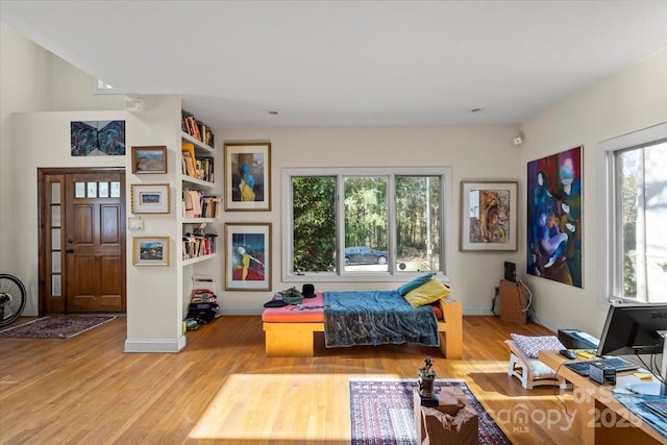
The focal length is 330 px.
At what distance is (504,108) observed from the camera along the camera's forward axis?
13.4 ft

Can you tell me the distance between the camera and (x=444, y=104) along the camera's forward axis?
3.92m

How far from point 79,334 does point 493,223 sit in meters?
5.59

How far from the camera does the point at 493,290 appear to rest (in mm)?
4789

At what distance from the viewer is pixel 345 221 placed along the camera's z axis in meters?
4.93

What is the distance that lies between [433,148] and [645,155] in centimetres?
234

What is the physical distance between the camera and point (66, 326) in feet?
14.4

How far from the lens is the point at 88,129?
16.1 feet

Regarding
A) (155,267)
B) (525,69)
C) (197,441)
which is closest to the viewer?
(197,441)

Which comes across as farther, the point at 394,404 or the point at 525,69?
the point at 525,69

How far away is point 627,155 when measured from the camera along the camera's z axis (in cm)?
309

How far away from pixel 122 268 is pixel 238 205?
200 centimetres

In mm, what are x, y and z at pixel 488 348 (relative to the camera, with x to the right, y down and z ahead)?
(1652, 1346, 3562)

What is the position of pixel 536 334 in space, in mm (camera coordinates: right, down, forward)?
(2387, 1313, 3932)

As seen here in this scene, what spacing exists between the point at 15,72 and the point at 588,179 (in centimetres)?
792

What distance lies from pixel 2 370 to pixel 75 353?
1.78ft

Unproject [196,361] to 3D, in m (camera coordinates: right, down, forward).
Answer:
(-1.35, 1.37, 3.29)

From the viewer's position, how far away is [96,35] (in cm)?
242

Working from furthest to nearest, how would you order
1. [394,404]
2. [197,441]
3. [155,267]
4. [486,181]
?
[486,181] > [155,267] > [394,404] > [197,441]

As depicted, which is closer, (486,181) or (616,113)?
(616,113)

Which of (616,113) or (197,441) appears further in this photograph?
(616,113)

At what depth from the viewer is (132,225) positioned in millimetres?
3527

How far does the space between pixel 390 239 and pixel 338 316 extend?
1.79 m
